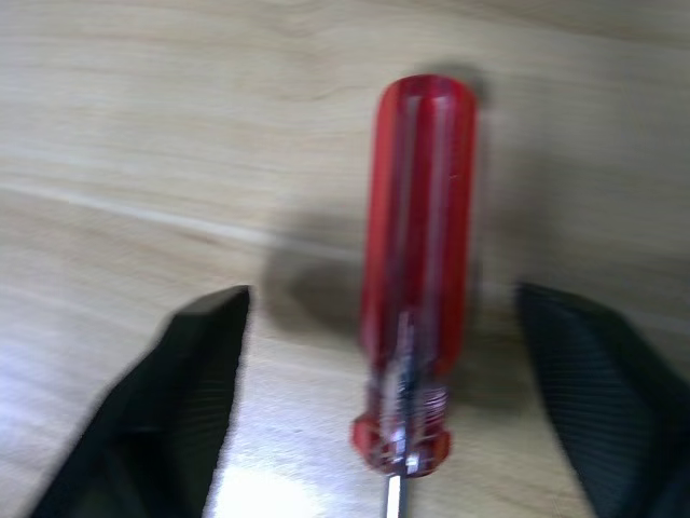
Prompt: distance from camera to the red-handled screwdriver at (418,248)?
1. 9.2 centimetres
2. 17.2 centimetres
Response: 1

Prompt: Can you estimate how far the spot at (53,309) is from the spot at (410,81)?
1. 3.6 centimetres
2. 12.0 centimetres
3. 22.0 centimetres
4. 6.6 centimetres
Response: 2

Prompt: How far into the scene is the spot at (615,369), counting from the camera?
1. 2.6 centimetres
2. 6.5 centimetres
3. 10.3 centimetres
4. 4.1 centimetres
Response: 2

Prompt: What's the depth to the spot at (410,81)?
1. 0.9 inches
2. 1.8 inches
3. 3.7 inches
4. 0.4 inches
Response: 3

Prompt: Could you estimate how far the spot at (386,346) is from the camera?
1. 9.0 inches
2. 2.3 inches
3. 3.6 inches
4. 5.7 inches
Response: 3

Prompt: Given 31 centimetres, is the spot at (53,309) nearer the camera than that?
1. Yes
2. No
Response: 1

